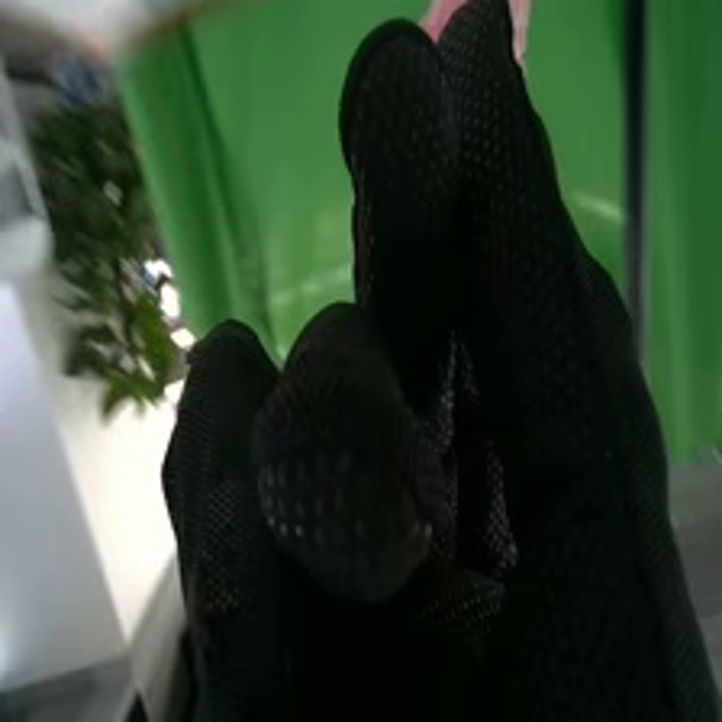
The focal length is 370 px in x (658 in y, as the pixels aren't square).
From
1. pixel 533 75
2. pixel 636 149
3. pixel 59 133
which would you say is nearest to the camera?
pixel 636 149

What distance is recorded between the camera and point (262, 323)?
1.38m

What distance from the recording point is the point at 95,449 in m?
2.53

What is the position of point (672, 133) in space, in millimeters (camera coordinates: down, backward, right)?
(-389, -1111, 947)

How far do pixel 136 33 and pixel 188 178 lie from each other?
0.30 metres

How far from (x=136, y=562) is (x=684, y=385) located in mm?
3336

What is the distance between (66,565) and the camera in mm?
2489

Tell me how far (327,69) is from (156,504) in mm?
2708

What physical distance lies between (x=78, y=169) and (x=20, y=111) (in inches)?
12.94

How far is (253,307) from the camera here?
137.3 cm

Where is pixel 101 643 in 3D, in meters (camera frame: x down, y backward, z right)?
(1.156, -2.603, -1.898)

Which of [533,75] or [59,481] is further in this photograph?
[59,481]

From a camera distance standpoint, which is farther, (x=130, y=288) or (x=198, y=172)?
(x=130, y=288)

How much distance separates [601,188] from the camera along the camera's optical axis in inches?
46.61

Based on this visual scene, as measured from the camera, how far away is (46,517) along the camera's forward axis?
2422mm

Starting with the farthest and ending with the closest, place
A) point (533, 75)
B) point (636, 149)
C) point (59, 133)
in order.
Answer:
point (59, 133), point (533, 75), point (636, 149)

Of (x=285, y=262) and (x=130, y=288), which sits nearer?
(x=285, y=262)

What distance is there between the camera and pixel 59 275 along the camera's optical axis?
2.39 meters

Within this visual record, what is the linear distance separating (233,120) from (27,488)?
7.519 ft

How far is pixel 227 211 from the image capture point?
1.33m

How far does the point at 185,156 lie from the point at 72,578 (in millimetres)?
2236

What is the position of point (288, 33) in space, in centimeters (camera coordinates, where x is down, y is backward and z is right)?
(-58.8, -116.6, -24.4)

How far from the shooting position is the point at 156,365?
2.84 metres
